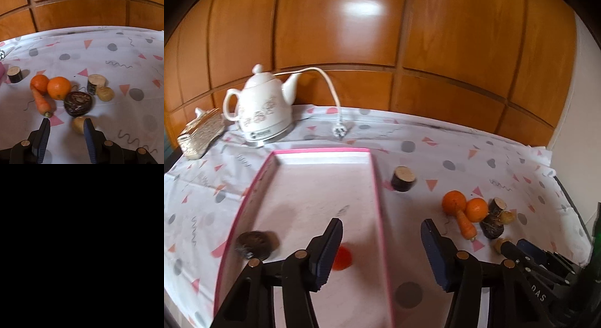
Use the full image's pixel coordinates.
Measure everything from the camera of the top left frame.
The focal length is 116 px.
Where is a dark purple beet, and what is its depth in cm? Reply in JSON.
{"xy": [78, 103], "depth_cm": 16.6}
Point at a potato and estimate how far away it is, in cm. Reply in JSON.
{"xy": [78, 125], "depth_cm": 14.5}
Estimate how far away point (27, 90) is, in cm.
23.2
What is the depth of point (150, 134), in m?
0.13
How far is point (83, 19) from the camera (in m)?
0.39
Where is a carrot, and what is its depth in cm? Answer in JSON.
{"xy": [41, 102], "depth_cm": 17.8}
